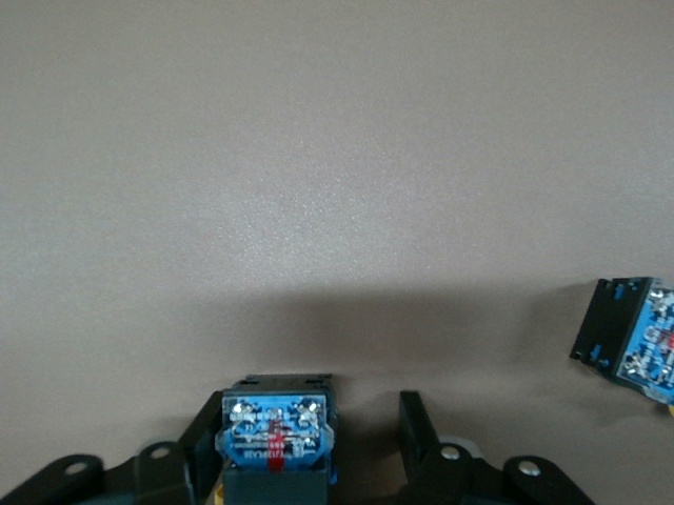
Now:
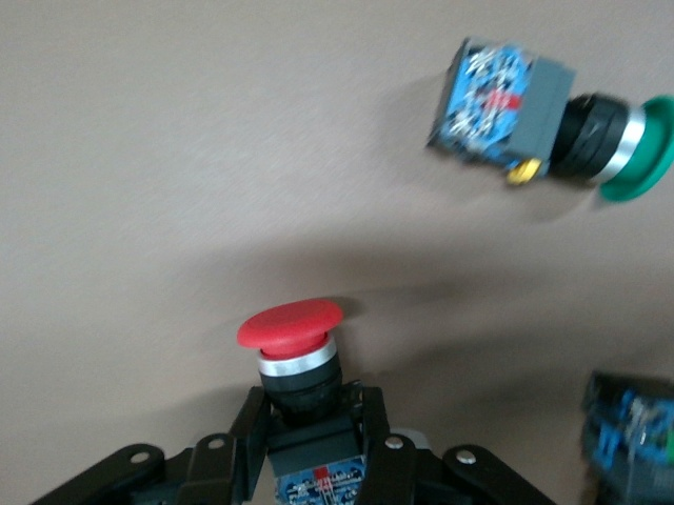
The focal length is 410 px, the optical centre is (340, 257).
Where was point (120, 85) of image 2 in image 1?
[257, 260]
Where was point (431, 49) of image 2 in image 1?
[583, 259]
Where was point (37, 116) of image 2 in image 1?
[168, 281]
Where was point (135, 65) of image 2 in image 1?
[275, 242]
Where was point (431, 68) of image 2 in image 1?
[582, 278]
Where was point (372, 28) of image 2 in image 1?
[523, 232]
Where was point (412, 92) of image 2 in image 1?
[560, 299]
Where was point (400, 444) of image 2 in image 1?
on the gripper
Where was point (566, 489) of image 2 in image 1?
out of view
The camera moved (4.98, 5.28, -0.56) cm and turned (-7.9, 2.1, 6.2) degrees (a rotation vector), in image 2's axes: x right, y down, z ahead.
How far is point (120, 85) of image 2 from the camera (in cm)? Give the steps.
Same point in image 1: (257, 260)
Lens distortion: small
With the camera's turn undone = (257, 260) rotated by (7.9, -2.1, -6.2) degrees = (238, 213)
Parallax in y = 213 - 85 = 128 px
Pixels from centre = 213 - 257 = -44 px
Depth = (focal length × move down - pixels from centre × move ahead) / parallax = (410 × 5.28 - (-44) × (-0.56)) / 128 = (2164.8 - 24.64) / 128 = 2140.16 / 128 = 16.7 cm
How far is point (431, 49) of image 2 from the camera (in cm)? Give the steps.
Same point in image 1: (583, 259)
Lens distortion: small
With the camera's turn undone = (583, 259) rotated by (7.9, -2.1, -6.2) degrees = (562, 177)
Parallax in x = 562 - 431 = 131 px
Pixels from centre = 562 - 340 = 222 px
Depth = (focal length × move right - pixels from centre × move ahead) / parallax = (410 × 4.98 - 222 × (-0.56)) / 131 = (2041.8 - (-124.32)) / 131 = 2166.12 / 131 = 16.5 cm
